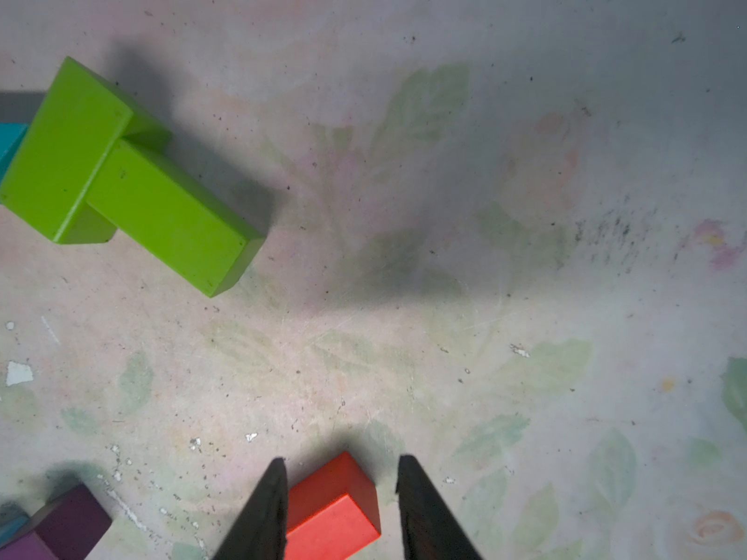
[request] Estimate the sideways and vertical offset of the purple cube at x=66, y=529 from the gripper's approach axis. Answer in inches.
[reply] Left 5.6 inches and down 3.7 inches
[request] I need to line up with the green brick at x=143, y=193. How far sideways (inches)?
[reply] Left 3.0 inches
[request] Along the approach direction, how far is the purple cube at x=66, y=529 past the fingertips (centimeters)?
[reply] 3.1 centimeters
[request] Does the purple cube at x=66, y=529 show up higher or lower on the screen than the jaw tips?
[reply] Lower
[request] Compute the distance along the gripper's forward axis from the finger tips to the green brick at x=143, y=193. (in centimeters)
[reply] 6.5 centimeters
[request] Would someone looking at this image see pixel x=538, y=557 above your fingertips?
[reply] No
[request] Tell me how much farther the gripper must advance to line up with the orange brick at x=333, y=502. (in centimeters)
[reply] 2.9 centimeters
